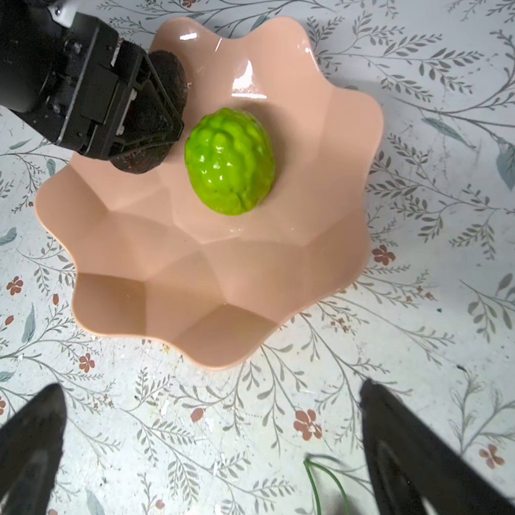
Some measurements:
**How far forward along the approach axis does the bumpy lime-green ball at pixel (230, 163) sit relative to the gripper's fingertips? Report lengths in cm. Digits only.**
15.6

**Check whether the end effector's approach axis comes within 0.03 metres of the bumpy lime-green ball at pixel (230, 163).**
Yes.

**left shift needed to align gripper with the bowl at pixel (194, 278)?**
Yes.

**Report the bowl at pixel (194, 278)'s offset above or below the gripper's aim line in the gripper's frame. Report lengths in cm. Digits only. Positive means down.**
7.4

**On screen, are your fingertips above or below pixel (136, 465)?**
Above.

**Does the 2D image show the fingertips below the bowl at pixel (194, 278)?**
Yes.

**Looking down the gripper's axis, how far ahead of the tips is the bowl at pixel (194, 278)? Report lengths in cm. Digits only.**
15.2

